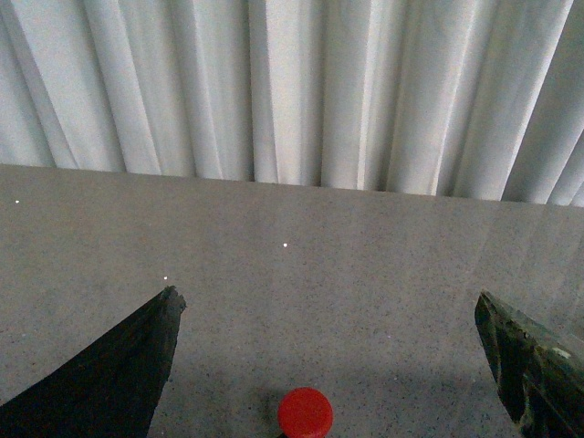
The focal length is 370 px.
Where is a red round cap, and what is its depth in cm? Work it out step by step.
Location: (305, 412)
Opposite edges: (277, 412), (333, 412)
Span in the image = 333 - 277 = 56 px
Physical span ≈ 3.8 cm
Depth = focal length * physical span / span in the image = 370 * 3.8 / 56 = 25.1 cm
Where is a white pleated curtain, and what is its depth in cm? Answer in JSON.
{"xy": [292, 91], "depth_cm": 62.1}
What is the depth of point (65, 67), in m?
0.624
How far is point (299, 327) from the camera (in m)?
0.405
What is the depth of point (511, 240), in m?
0.560
